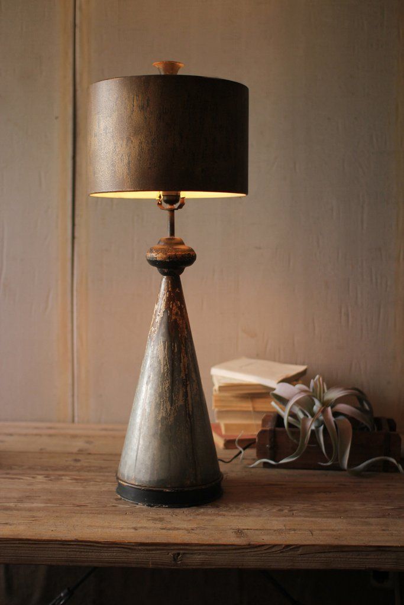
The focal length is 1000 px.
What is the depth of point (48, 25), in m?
2.310
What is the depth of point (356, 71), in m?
2.266
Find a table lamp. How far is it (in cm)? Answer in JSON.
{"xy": [170, 170], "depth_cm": 172.4}
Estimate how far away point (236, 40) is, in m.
2.279
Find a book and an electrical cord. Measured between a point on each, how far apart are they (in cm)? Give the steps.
Book: pixel (256, 371), depth ≈ 214.0 cm
Electrical cord: pixel (237, 453), depth ≈ 210.3 cm
Difference across the image ≈ 17.4 cm
Depth difference = 214.0 − 210.3 = 3.7 cm
Straight-line distance = √(difference across the image² + depth difference²) = √(17.4² + 3.7²) = 17.8 cm
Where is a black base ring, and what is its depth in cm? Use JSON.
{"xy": [170, 495], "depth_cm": 179.5}
